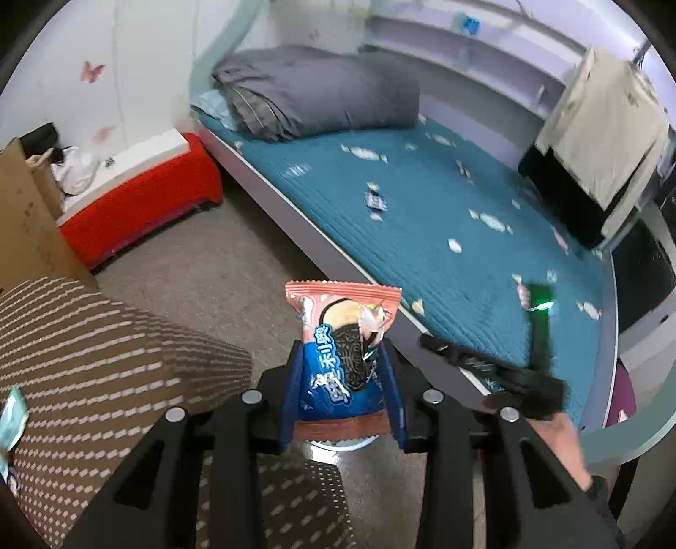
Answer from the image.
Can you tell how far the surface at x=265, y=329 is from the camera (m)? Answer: approx. 0.878 metres
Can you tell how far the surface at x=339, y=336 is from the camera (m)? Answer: approx. 0.121 metres
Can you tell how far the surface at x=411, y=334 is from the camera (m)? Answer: approx. 0.539 metres
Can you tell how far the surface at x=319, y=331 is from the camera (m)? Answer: approx. 0.121 metres
